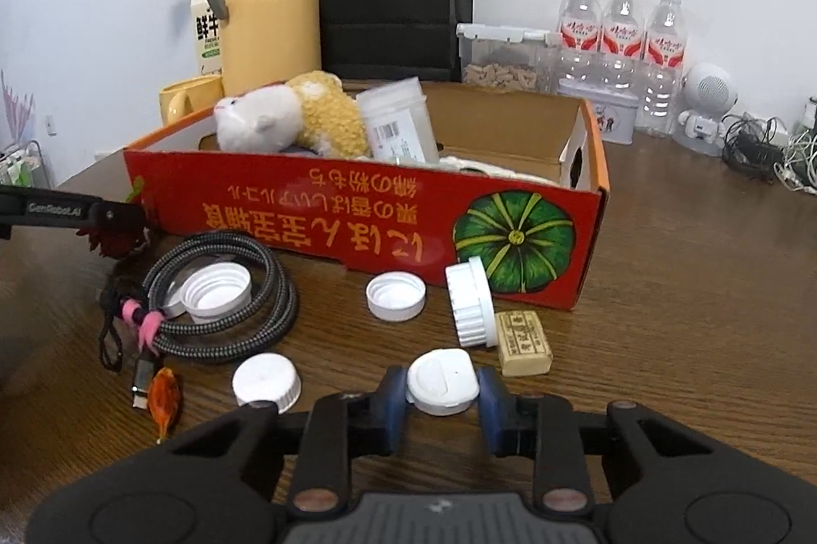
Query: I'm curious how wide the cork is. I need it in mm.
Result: That'd be about 23 mm.
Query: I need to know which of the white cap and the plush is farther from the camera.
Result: The plush, by depth.
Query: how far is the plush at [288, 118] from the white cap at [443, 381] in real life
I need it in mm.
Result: The distance is about 233 mm.
